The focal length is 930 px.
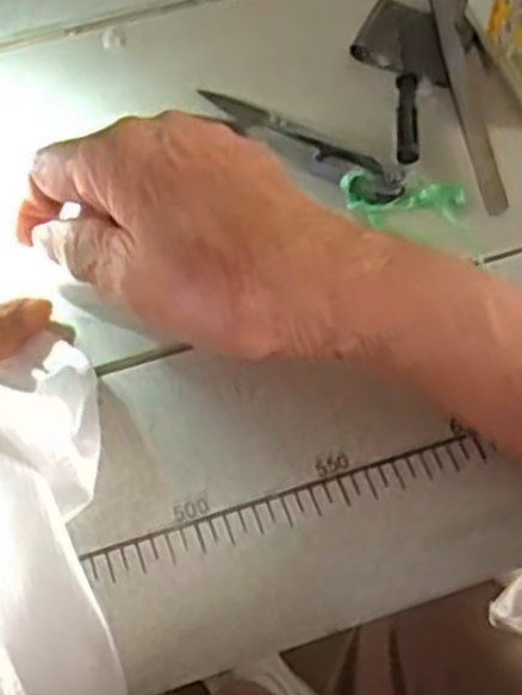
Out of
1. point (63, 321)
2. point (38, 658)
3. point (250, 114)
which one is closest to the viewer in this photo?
point (38, 658)

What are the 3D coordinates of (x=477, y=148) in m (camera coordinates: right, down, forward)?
(0.087, -0.080, 0.383)

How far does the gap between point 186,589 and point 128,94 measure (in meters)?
0.219

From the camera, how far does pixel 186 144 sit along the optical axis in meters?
0.293

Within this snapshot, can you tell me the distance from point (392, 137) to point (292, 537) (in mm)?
176

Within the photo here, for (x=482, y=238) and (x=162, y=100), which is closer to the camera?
(x=482, y=238)

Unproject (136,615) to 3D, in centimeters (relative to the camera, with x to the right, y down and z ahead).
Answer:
(-3.9, 8.5, 28.7)

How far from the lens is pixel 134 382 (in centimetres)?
32.9

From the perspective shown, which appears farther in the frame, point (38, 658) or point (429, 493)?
point (429, 493)

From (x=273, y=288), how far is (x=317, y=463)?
7.1 cm

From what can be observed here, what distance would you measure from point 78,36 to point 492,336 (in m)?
0.256

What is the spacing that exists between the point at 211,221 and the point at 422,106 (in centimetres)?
16.0

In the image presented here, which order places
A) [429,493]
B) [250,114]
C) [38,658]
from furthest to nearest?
[250,114] → [429,493] → [38,658]

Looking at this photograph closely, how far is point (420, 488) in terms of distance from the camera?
0.309m

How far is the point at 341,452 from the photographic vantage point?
0.316m

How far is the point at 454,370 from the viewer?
27.5cm

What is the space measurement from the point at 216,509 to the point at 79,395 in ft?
0.198

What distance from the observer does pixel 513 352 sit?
27.0 cm

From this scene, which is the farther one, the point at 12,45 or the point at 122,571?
the point at 12,45

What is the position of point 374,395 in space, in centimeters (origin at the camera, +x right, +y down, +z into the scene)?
(4.0, 1.7, 32.6)

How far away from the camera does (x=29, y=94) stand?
41.0 cm

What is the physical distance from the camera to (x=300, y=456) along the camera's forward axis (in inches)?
12.42

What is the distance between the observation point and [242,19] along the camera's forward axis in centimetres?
42.8
